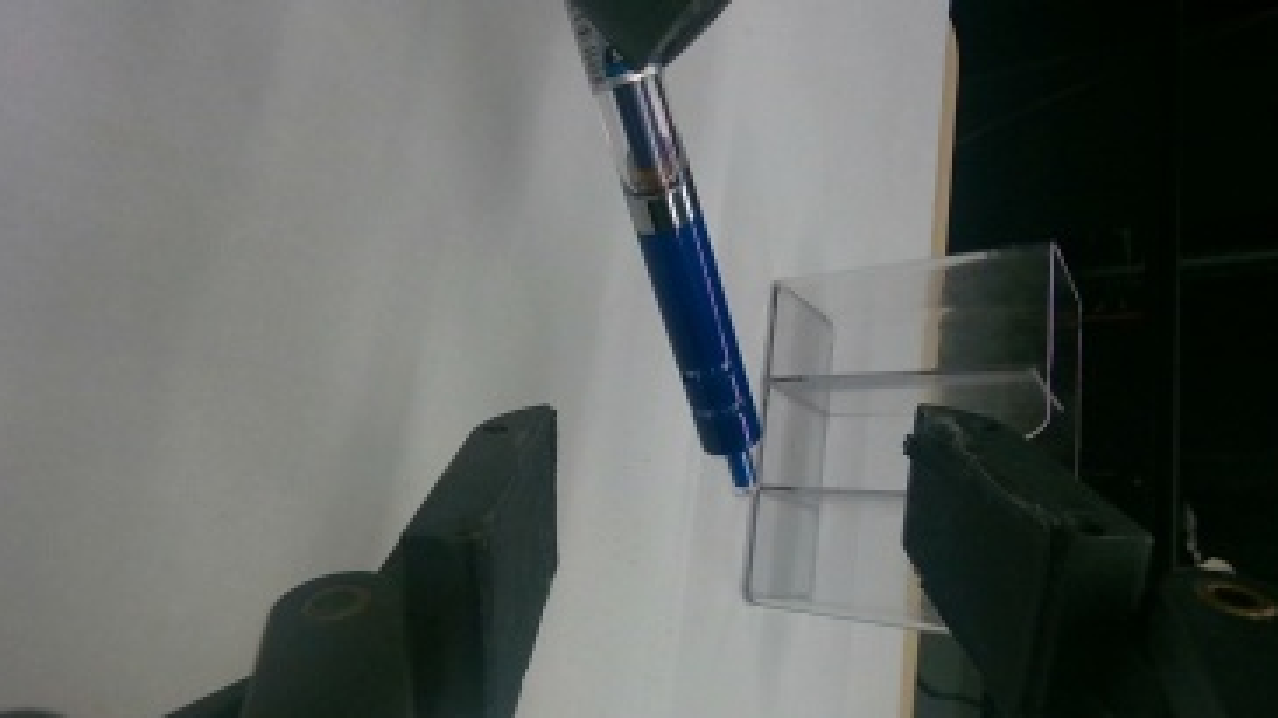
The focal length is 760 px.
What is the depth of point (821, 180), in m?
0.334
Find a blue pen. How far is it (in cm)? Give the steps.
Position in the image: (624, 85)
Edge pixels: (645, 252), (705, 233)
Size in pixels = √((705 - 645)² + (252 - 233)²) = 63 px
Actual size ≈ 1.0 cm
Depth = focal length × actual size / size in pixels = 760 × 1.0 / 63 = 12.1 cm
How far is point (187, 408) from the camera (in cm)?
12.8
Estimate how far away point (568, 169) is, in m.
0.205
